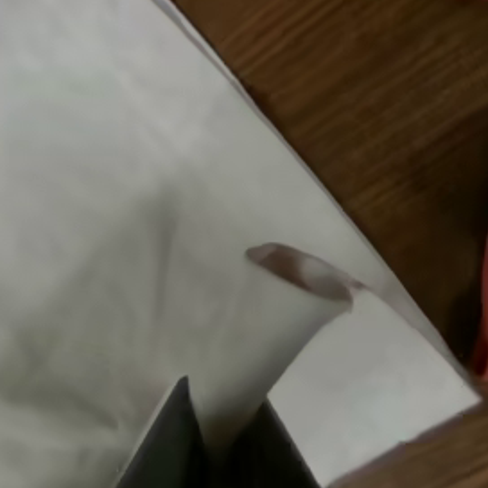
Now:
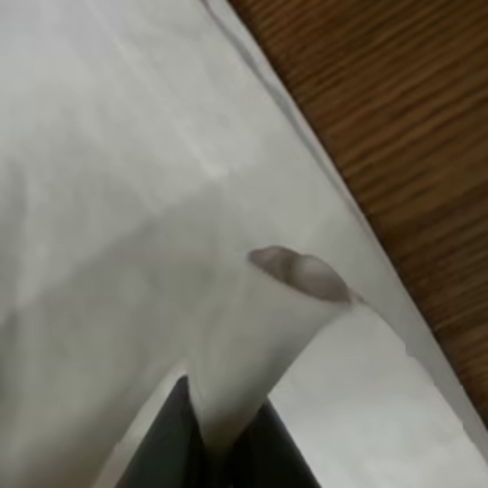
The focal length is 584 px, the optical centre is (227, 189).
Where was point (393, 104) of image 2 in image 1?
[256, 27]
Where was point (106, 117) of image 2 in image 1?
[35, 64]
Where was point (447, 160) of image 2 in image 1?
[303, 68]
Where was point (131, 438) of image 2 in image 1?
[83, 327]
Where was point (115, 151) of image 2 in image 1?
[44, 91]
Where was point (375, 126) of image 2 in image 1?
[243, 47]
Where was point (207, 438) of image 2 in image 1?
on the gripper
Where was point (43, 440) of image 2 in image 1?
[15, 336]
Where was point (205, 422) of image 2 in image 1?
on the gripper
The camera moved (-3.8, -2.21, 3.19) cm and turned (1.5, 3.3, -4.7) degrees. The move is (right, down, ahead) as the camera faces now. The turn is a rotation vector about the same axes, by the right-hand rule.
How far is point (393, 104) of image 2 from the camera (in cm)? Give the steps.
In image 1: (256, 27)
Lens distortion: small
Without the rotation = (256, 27) rotated by (-1.5, -3.3, 4.7) degrees = (235, 45)
Shift in x = 235 - 393 = -158 px
Pixels from centre = 235 - 227 = 8 px
Depth = (focal length * move right - pixels from centre * move ahead) / shift = (584 * (-3.8) - 8 * 3.19) / (-158) = (-2219.2 - 25.52) / (-158) = -2244.72 / (-158) = 14.2 cm
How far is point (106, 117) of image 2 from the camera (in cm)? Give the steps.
In image 1: (35, 64)
Lens distortion: small
Without the rotation = (35, 64) rotated by (-1.5, -3.3, 4.7) degrees = (9, 61)
Shift in x = 9 - 106 = -97 px
Pixels from centre = 9 - 227 = -218 px
Depth = (focal length * move right - pixels from centre * move ahead) / shift = (584 * (-3.8) - (-218) * 3.19) / (-97) = (-2219.2 - (-695.42)) / (-97) = -1523.78 / (-97) = 15.7 cm
